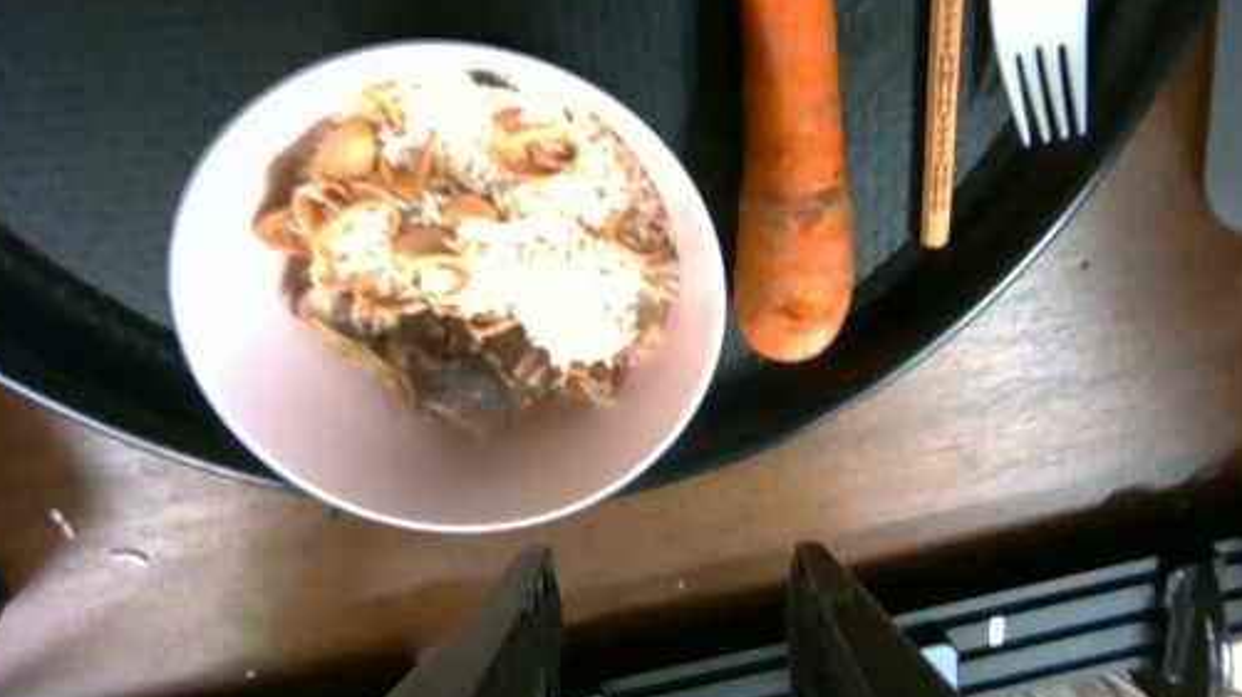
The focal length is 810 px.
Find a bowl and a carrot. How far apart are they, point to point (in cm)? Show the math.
Bowl: at (340, 435), depth ~ 20.3 cm
Carrot: at (797, 214), depth ~ 19.6 cm
Offset across the image ~ 12.7 cm
Depth offset = 20.3 - 19.6 = 0.7 cm
Distance = sqrt(offset across the image**2 + depth offset**2) = sqrt(12.7**2 + 0.7**2) = 12.7 cm
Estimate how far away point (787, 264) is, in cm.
20.0
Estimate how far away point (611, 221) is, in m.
0.20
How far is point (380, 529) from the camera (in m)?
0.26
